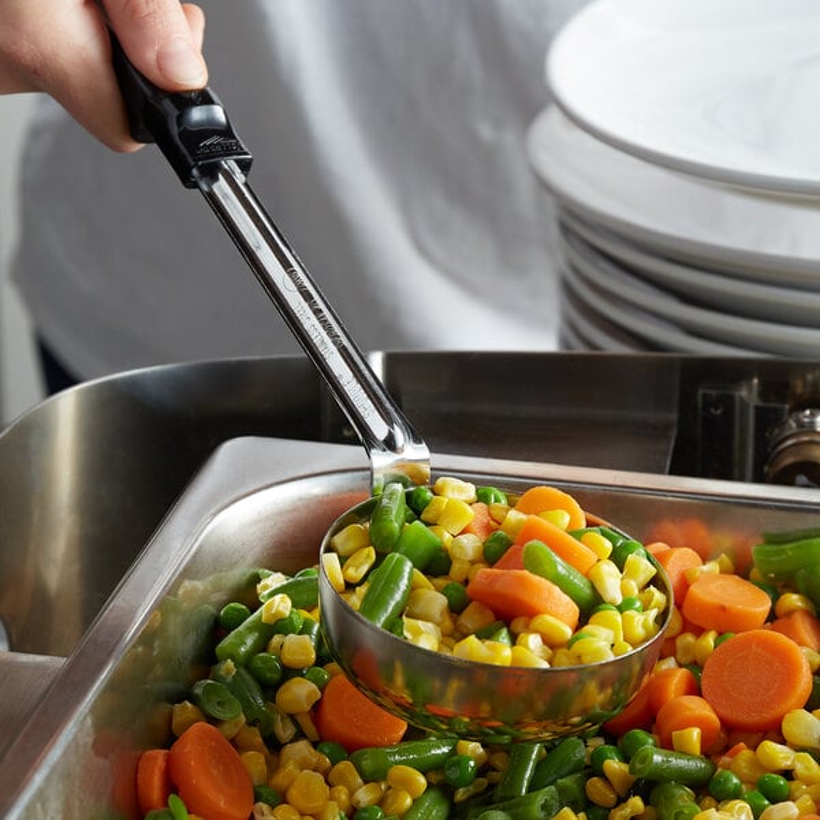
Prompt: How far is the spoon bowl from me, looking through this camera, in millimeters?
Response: ~588 millimeters

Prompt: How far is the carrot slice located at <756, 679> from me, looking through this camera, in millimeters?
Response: ~652 millimeters

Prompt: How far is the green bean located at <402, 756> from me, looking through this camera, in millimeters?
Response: ~630 millimeters

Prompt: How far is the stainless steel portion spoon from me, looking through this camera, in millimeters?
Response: ~658 millimeters

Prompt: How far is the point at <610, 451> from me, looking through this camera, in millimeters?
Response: ~753 millimeters

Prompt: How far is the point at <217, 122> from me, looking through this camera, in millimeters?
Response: ~681 millimeters

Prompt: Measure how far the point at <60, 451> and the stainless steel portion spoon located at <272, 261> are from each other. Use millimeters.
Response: ~125 millimeters

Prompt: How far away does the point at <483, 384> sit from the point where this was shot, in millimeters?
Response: ~766 millimeters

